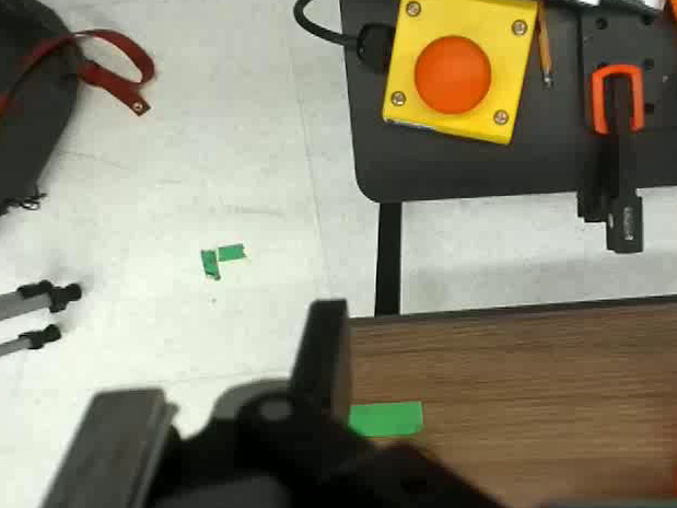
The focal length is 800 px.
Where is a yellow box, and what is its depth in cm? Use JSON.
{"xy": [485, 15], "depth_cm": 42.1}
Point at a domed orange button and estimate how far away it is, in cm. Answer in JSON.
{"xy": [452, 72], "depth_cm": 40.1}
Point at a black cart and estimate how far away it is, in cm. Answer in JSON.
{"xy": [469, 169], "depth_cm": 50.9}
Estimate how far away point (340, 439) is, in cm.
10.7
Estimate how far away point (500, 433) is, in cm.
55.4
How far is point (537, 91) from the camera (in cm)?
49.1
